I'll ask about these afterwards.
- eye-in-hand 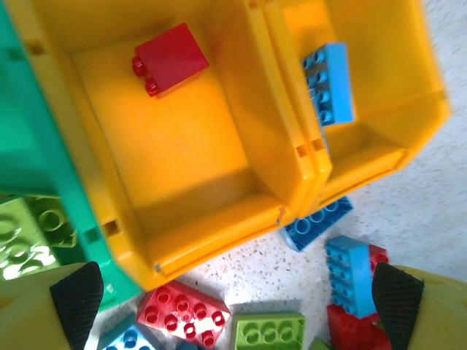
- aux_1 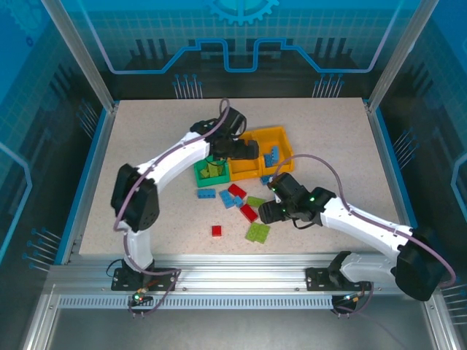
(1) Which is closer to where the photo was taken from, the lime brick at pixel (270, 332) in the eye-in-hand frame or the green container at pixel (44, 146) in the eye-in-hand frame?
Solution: the green container
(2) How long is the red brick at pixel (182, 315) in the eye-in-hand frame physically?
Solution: approx. 66 mm
